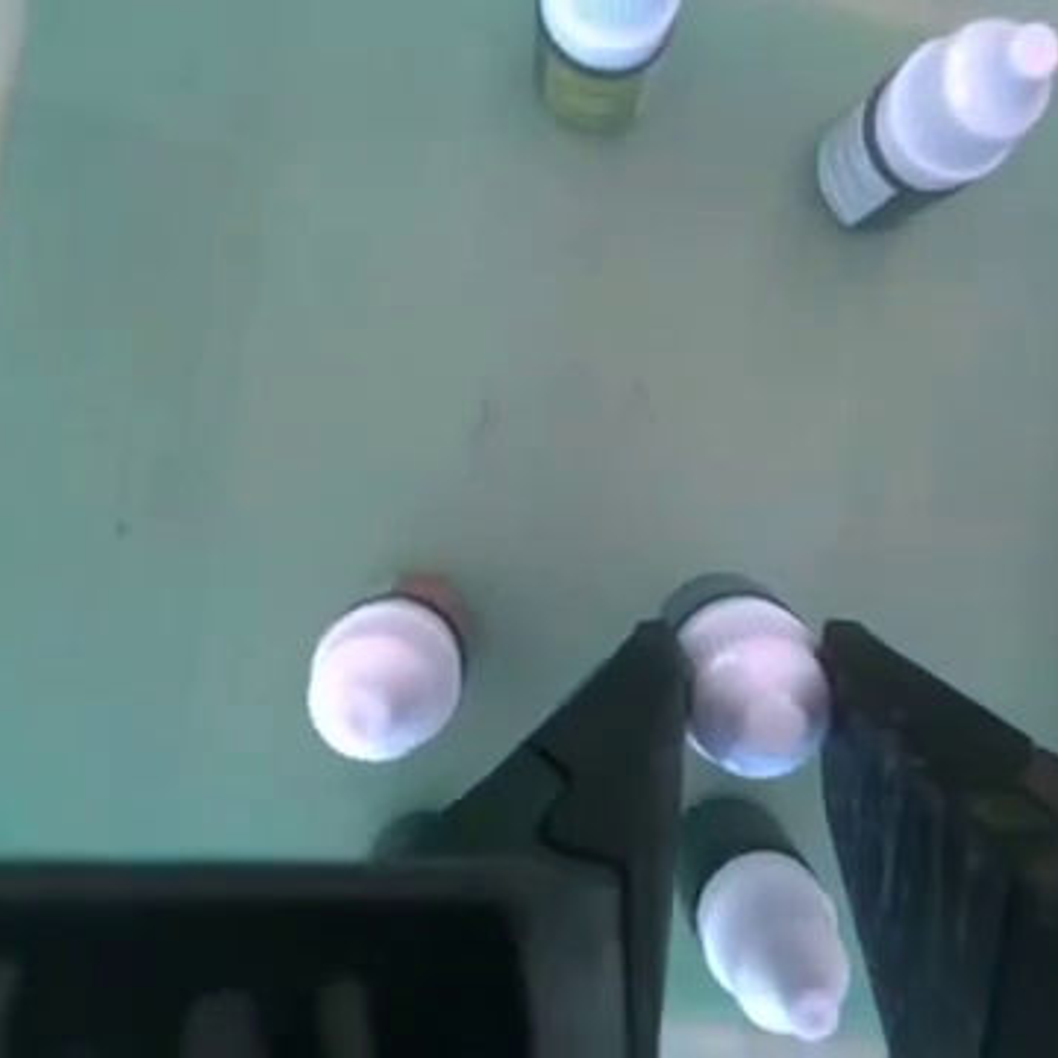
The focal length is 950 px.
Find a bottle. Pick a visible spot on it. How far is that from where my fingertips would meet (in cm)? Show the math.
Where the fingertips would meet: at (737, 690), depth ≈ 10.9 cm
Bottle: at (927, 136), depth ≈ 11.9 cm
Ahead = object depth − fingertip depth = 11.9 − 10.9 = 1.0 cm
Right of the fingertips ≈ 2.5 cm
Down from the fingertips ≈ -6.8 cm
Straight-line distance = √(ahead² + right² + down²) = √(1.0² + 2.5² + (-6.8)²) = 7.3 cm
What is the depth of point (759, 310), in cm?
15.2
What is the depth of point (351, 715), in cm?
10.4
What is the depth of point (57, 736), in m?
0.14
